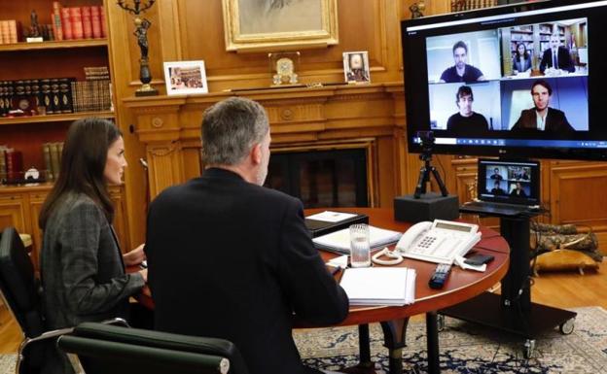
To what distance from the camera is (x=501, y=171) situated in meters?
2.83

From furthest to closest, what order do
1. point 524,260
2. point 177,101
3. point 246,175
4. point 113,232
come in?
1. point 177,101
2. point 524,260
3. point 113,232
4. point 246,175

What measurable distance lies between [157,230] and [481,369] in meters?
1.82

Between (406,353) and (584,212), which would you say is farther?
(584,212)

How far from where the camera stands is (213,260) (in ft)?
4.71

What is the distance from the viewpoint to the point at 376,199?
14.5ft

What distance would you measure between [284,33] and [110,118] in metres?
1.33

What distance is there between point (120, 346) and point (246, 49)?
3.22 m

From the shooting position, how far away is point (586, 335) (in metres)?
3.09

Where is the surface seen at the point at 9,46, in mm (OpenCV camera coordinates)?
(-1931, -925, 4199)

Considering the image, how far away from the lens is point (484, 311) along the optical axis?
10.3ft

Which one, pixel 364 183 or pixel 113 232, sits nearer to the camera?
pixel 113 232

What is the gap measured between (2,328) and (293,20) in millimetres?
2575

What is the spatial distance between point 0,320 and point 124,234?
3.12ft

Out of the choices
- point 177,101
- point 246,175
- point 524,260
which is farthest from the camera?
point 177,101

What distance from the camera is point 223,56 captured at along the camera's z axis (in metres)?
4.25

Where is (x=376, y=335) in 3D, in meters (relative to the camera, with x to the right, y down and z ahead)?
(0.37, 0.75, 3.22)

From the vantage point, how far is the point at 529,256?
3021 millimetres

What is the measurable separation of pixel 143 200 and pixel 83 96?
83 cm

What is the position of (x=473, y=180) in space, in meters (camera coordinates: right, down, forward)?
(1.15, -0.05, 4.34)

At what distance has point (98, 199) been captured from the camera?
1.99m

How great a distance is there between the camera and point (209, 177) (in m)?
1.52

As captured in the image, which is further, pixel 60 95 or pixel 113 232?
pixel 60 95
